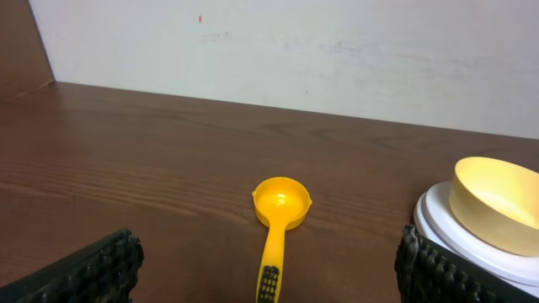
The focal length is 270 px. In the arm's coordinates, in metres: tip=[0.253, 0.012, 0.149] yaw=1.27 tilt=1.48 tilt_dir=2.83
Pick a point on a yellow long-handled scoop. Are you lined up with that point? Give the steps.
Yellow long-handled scoop: at (278, 211)
Where the gripper would land if it went straight down: below the picture
Offset right in the picture ≈ 0.021 m
Offset up in the picture ≈ 0.172 m
Picture right, in the arm's axes = (cos(yaw), sin(yaw)) = (cos(1.27), sin(1.27)) = (0.296, 0.955)
Picture up, in the arm's axes = (-sin(yaw), cos(yaw)) = (-0.955, 0.296)
Move = offset right × picture right + offset up × picture up = 0.021 × (0.296, 0.955) + 0.172 × (-0.955, 0.296) = (-0.158, 0.071) m
New position = tip + move = (0.253, 0.012) + (-0.158, 0.071) = (0.095, 0.083) m
Distance to move = √((-0.158)² + 0.071²) = 0.173 m
Lined up (within 0.02 m)? 0.173 ≥ 0.02, so no
